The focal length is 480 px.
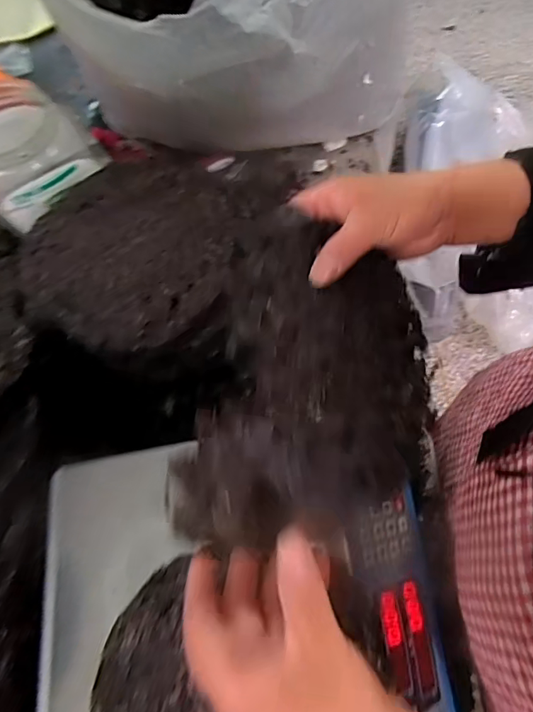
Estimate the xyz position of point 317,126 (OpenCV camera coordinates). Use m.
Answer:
(0.082, -0.358, 0.696)

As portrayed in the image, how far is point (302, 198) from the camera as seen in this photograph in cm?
30.4

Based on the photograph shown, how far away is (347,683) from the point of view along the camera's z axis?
214mm

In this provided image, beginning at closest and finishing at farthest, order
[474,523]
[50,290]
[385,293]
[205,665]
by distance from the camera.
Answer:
1. [205,665]
2. [385,293]
3. [474,523]
4. [50,290]

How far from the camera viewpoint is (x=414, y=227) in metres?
0.296

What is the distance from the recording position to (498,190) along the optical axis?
11.37 inches

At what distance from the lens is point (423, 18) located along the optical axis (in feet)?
5.553

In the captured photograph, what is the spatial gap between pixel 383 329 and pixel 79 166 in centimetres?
43.9

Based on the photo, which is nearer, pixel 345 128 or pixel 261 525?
pixel 261 525

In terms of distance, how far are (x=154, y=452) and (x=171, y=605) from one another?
0.115 meters

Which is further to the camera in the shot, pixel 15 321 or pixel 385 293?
pixel 15 321

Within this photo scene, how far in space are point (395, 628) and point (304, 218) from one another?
34.6cm

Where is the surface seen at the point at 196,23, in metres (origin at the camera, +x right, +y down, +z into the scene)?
(-0.064, -0.330, 0.456)

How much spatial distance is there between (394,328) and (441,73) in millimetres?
1269

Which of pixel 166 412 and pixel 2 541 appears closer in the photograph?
pixel 2 541

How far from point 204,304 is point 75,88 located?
0.680 metres

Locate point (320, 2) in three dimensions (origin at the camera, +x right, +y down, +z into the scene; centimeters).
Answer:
(6.5, -42.4, 51.9)

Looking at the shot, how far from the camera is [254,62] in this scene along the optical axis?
51.3 centimetres

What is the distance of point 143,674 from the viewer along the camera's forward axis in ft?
1.256

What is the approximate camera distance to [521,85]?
1.554 m

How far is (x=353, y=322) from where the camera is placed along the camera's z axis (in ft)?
1.000

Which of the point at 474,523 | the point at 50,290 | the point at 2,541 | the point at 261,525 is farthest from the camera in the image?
the point at 50,290

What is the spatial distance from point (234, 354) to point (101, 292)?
0.279 meters
